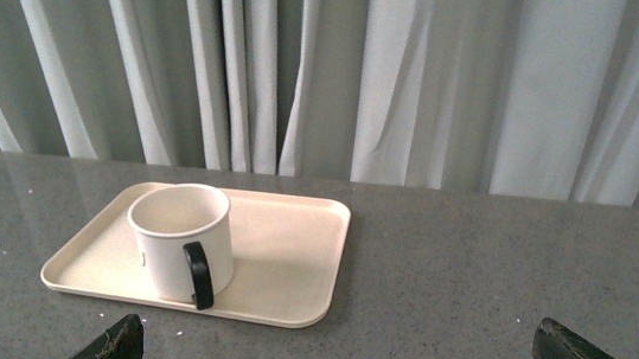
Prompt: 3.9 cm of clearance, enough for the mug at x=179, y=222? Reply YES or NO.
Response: NO.

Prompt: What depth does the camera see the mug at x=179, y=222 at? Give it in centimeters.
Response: Approximately 49.3 cm.

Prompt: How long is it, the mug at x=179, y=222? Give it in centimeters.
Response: Approximately 11.8 cm.

